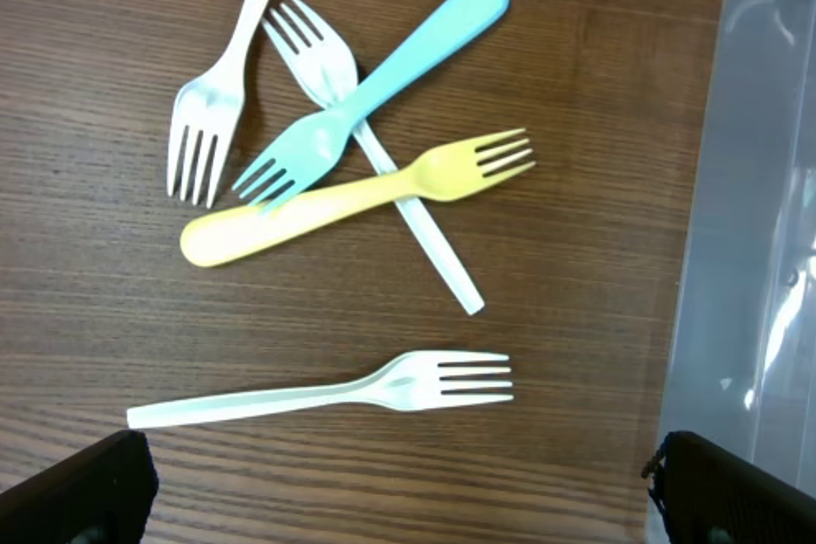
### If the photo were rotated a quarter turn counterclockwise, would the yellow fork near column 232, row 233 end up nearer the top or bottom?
Bottom.

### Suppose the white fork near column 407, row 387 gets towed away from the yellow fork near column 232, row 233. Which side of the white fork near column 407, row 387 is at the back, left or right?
Left.

